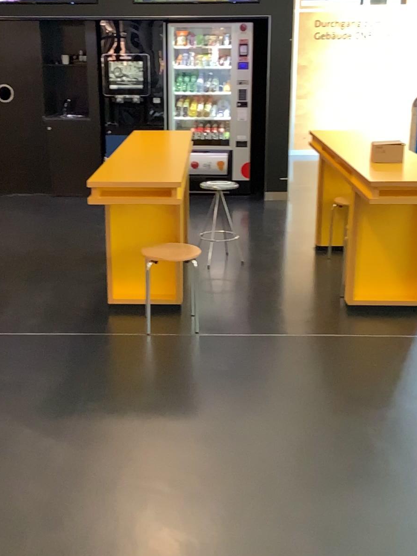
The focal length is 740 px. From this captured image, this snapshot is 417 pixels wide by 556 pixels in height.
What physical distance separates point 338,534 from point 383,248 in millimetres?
2313

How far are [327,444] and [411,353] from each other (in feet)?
3.62

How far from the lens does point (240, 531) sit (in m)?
2.56

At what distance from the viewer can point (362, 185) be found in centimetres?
401

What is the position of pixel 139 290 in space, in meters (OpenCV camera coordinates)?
(-0.43, 0.08, 4.64)

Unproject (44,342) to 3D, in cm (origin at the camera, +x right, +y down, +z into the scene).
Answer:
(-90, 36, 409)

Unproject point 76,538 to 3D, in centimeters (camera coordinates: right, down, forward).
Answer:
(-44, 86, 251)

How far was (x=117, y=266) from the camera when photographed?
4595 millimetres

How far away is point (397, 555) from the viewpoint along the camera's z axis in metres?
2.45

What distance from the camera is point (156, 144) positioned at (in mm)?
4116

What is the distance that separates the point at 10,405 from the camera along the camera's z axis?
3.39 metres

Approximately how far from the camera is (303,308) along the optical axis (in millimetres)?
4666

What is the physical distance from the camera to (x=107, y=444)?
10.1 feet

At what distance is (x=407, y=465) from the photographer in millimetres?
2967

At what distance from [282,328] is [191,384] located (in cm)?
90
